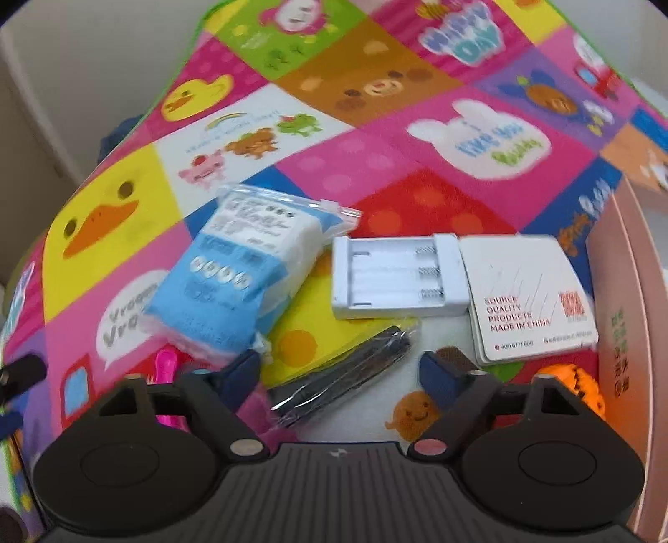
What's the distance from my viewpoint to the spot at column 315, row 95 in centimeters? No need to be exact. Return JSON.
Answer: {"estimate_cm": 36}
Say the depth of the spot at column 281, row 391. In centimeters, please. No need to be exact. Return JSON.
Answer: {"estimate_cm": 14}
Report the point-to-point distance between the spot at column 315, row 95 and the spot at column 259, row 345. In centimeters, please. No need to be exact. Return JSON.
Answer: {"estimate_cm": 35}
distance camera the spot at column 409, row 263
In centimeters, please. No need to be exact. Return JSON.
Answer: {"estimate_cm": 18}
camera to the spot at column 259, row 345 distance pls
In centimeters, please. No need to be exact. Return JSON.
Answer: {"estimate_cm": 16}
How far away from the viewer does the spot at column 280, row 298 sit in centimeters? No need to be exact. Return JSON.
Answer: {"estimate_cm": 17}
